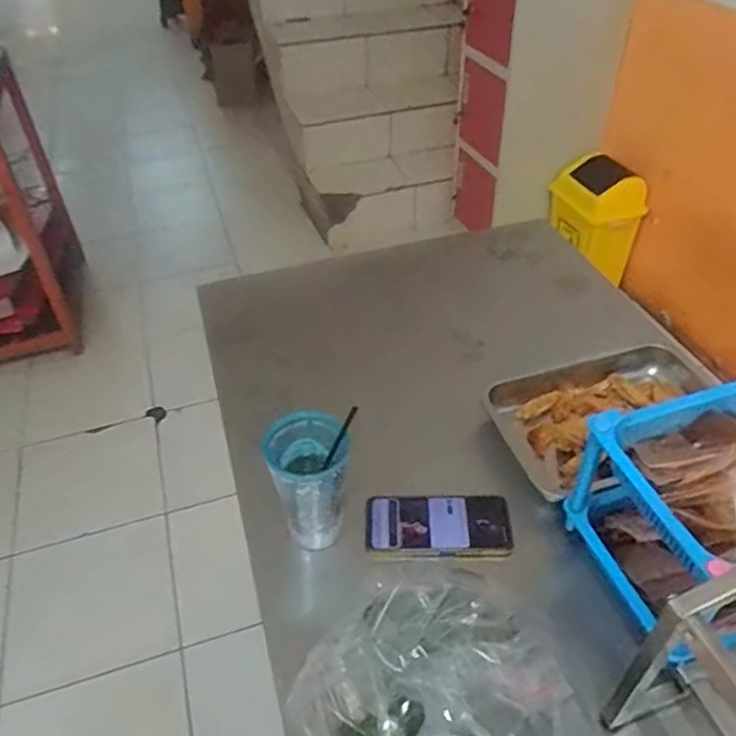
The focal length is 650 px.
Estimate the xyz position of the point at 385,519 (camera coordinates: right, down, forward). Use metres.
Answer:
(0.021, 0.181, 0.777)

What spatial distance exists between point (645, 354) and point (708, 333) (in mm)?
1618

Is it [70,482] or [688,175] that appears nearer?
[70,482]

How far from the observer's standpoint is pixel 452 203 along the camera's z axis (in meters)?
2.77

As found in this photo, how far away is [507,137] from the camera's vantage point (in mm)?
2357

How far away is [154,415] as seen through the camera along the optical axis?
1.97 m

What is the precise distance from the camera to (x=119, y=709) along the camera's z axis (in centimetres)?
144.1

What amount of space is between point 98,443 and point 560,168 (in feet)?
5.96

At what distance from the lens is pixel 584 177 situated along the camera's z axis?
2.25 metres

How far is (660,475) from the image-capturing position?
0.61m

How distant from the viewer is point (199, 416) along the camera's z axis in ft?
6.45

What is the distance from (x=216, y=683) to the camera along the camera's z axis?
148.8 centimetres

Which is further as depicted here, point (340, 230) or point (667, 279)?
point (340, 230)

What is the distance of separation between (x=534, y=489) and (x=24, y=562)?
4.451 feet

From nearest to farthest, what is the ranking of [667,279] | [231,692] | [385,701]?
[385,701], [231,692], [667,279]

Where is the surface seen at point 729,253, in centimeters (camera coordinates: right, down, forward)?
(121.1, -38.3, 218.8)

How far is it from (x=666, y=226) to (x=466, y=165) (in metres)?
0.85

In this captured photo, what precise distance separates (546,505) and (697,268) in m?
1.81

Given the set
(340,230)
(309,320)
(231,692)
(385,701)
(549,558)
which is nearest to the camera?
(385,701)

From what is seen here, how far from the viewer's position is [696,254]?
2.24 meters

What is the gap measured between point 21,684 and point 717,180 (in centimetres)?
235.0

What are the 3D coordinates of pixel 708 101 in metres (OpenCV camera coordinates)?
(1.036, -0.812, 1.988)

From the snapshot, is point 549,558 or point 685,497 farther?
point 549,558
